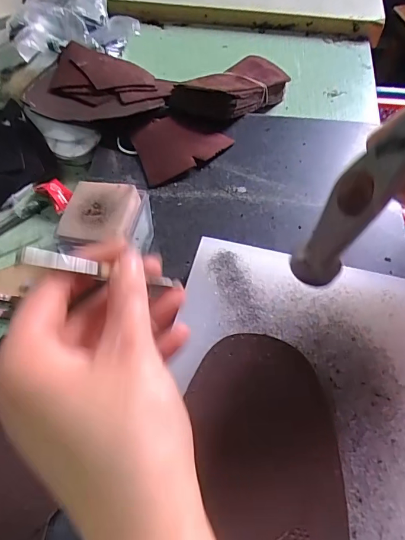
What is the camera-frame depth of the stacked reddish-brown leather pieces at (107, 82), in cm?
43.8
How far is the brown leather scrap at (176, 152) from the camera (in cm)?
39.3
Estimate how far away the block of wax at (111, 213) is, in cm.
30.5
